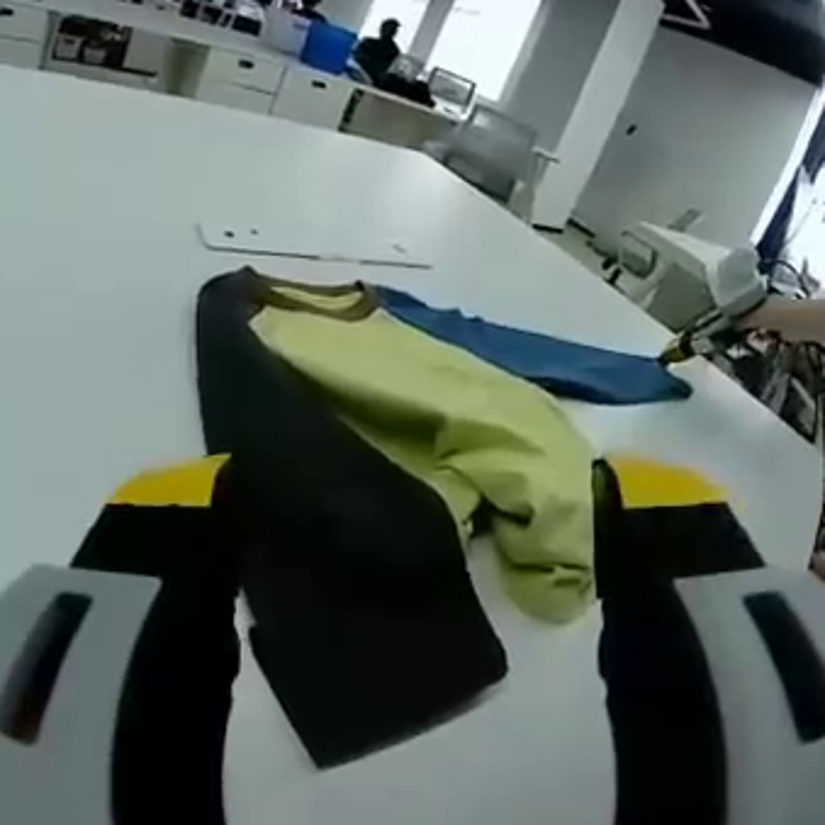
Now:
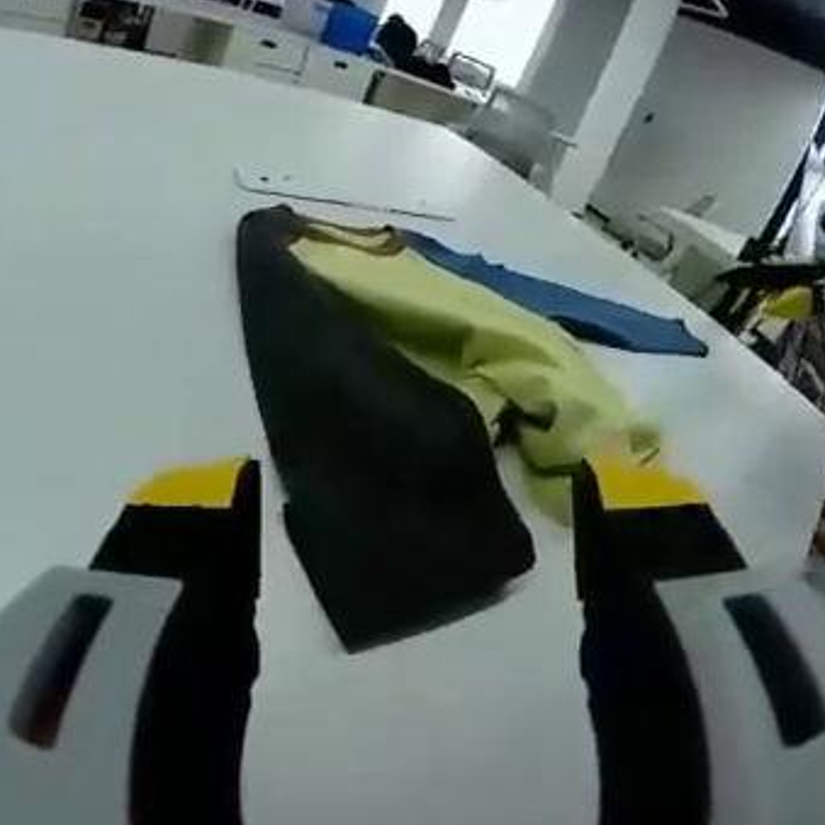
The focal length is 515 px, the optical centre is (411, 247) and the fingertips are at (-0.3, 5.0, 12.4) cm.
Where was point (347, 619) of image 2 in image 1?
[316, 736]
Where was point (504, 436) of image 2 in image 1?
[478, 531]
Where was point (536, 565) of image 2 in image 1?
[509, 674]
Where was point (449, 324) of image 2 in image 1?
[420, 412]
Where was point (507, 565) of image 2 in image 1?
[478, 676]
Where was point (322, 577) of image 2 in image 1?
[290, 695]
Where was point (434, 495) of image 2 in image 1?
[402, 600]
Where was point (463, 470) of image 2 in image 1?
[433, 578]
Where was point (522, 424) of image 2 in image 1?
[497, 519]
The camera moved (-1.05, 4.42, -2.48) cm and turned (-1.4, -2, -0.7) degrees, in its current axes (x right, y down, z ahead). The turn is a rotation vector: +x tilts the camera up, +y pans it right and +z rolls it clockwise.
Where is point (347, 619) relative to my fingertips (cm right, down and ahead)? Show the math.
In image 1: (316, 736)
Lens distortion: too large to triangulate
Estimated depth: about 16.2 cm
Right of the camera: about -2.5 cm
Down from the camera: about 14.6 cm
Offset = (right, down, depth) - fingertips = (-2.5, 14.6, 16.2) - (-0.3, 5.0, 12.4) = (-2.2, 9.6, 3.8) cm
Between the fingers? no
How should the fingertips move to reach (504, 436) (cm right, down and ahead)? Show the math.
In image 1: (478, 531)
Lens distortion: too large to triangulate
Estimated depth: about 30.9 cm
Right of the camera: about 6.0 cm
Down from the camera: about 12.1 cm
Offset = (right, down, depth) - fingertips = (6.0, 12.1, 30.9) - (-0.3, 5.0, 12.4) = (6.3, 7.1, 18.5) cm
Between the fingers? no
